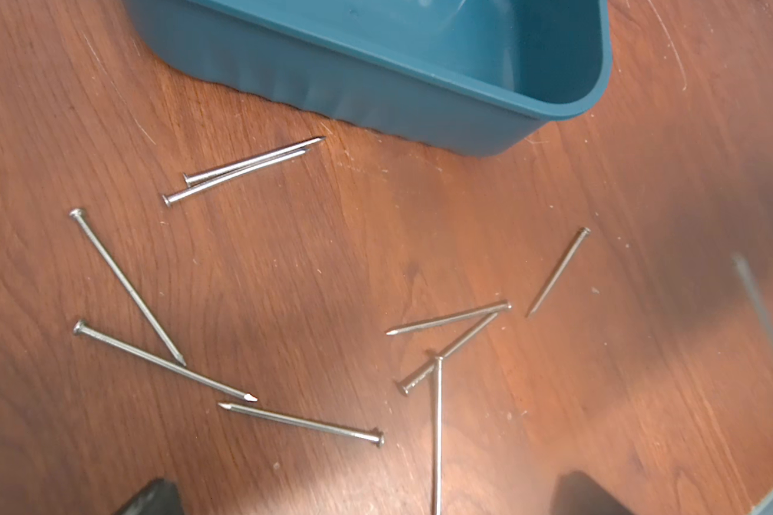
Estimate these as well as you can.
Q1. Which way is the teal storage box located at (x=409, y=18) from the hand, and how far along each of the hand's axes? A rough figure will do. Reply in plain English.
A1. 2 centimeters to the right, 10 centimeters up and 23 centimeters forward, relative to the hand.

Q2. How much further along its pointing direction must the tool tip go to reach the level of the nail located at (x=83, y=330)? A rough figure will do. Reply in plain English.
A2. 7 centimeters along the approach axis.

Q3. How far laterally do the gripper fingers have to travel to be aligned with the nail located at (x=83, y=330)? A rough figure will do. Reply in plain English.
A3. About 11 centimeters to the left, I think.

